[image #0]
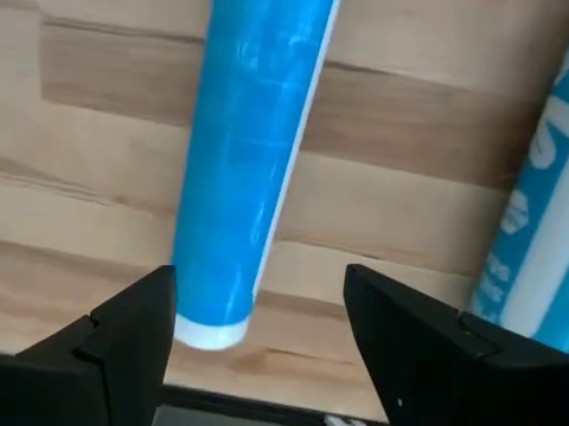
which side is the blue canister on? Right
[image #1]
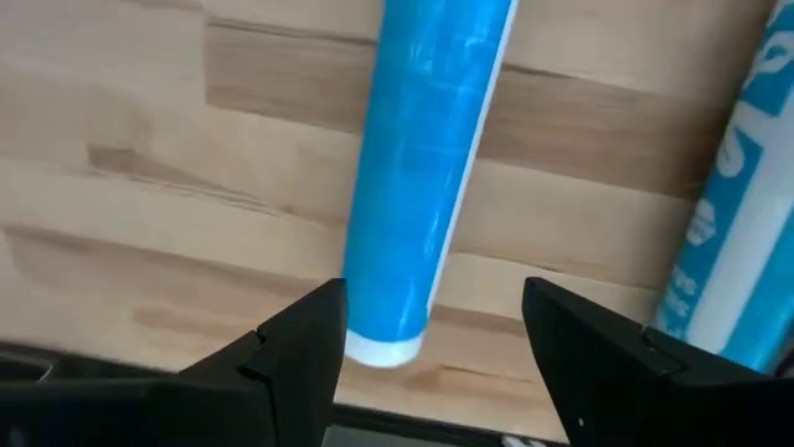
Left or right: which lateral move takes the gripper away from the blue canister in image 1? Left
